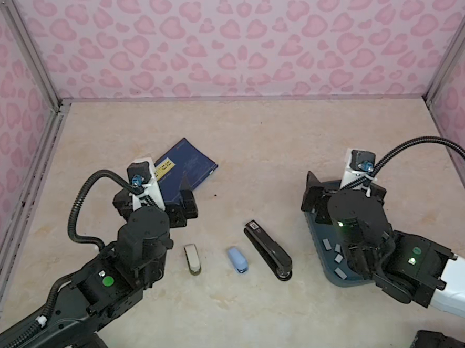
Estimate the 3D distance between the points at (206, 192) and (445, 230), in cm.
59.2
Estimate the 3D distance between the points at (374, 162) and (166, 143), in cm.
65.1
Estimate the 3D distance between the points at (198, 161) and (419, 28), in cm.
70.8
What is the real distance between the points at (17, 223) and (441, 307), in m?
0.956
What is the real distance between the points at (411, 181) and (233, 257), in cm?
52.3
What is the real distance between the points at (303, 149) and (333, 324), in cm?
45.5
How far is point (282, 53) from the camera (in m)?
1.142
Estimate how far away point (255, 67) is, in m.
1.172
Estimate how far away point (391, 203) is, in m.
0.998
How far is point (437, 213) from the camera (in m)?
0.980
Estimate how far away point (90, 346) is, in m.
0.666
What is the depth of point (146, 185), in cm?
62.0
